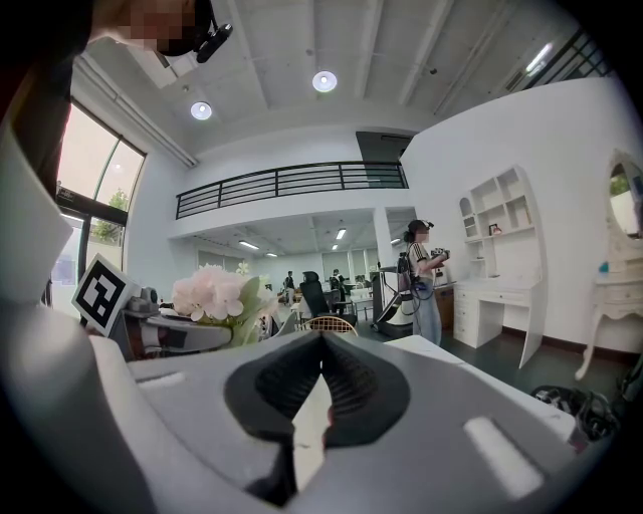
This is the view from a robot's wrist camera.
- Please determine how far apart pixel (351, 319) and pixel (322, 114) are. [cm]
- Best guess: 520.6 cm.
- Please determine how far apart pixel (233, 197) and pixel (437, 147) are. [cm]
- Best guess: 454.0 cm.
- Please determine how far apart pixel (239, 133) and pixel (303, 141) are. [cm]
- Best guess: 196.0 cm.
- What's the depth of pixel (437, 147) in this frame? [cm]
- 198.6 cm from the camera.
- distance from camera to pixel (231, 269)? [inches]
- Roughly 238.5 in.
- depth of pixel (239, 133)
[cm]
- 336.9 cm or so.
